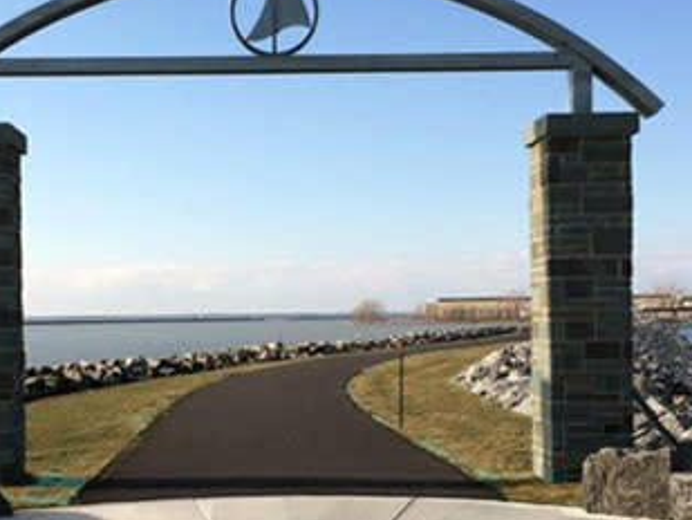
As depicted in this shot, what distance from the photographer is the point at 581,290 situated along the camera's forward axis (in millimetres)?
10288

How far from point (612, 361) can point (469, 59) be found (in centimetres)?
353

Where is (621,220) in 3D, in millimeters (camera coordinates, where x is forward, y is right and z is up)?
(10290, 2843, 420)

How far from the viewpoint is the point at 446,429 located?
1453 centimetres

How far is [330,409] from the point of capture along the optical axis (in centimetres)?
1727

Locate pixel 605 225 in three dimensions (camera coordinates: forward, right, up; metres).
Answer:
(10.30, 2.69, 0.37)

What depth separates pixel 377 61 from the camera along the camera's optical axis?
408 inches

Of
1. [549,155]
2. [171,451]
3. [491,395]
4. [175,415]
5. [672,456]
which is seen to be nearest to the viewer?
[672,456]

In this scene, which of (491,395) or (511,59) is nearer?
(511,59)

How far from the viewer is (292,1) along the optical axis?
1023 cm

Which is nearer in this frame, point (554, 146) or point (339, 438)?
point (554, 146)

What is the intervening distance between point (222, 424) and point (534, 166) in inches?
266

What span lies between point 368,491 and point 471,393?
12079mm

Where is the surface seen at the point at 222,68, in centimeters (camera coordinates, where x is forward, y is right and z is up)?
(1013, -133, 207)

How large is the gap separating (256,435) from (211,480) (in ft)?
11.5

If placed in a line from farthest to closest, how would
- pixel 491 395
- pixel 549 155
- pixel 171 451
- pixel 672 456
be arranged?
pixel 491 395 > pixel 171 451 > pixel 549 155 > pixel 672 456

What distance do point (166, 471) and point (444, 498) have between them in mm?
3244

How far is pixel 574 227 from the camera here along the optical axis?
33.7ft

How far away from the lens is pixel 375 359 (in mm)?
33320

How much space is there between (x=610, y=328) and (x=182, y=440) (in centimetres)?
594

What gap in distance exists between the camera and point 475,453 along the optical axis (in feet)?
39.7

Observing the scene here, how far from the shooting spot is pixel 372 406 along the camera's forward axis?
17668 mm

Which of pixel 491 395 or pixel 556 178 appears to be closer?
pixel 556 178
